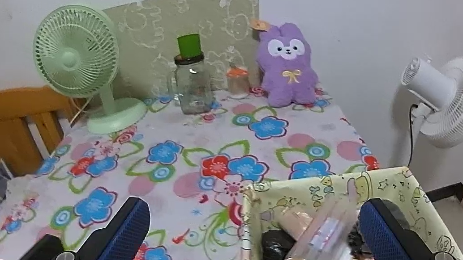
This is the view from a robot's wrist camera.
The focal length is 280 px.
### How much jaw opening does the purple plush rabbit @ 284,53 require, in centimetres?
Approximately 11.8 cm.

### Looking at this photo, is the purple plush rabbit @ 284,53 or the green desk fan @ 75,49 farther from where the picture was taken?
The purple plush rabbit is more distant.

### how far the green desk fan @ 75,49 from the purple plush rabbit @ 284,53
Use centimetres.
Straight line: 47.2 cm.

